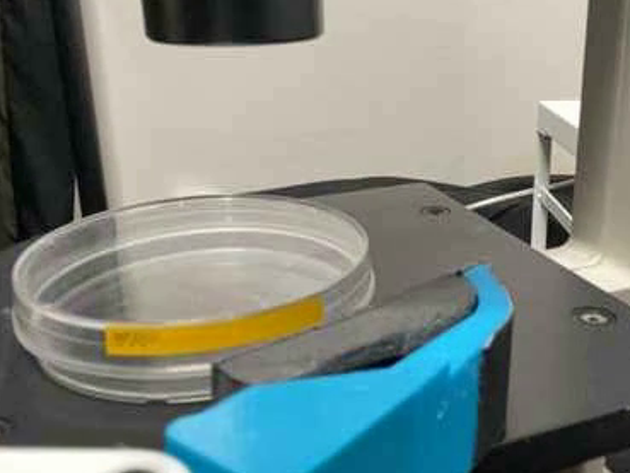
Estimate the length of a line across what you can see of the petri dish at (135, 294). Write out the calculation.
True size ≈ 9.4 cm
Edge pixels: (12, 323), (373, 275)
Size in pixels = sqrt((373 - 12)^2 + (323 - 275)^2) = 364 px
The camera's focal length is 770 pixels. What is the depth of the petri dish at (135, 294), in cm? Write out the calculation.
Distance = focal length * true size / size in pixels = 770 * 9.4 / 364 = 19.9 cm
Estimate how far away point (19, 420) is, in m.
0.18
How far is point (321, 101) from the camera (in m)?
1.06
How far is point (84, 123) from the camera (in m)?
0.96
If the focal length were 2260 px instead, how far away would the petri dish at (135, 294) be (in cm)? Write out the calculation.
Distance = focal length * true size / size in pixels = 2260 * 9.4 / 364 = 58.4 cm
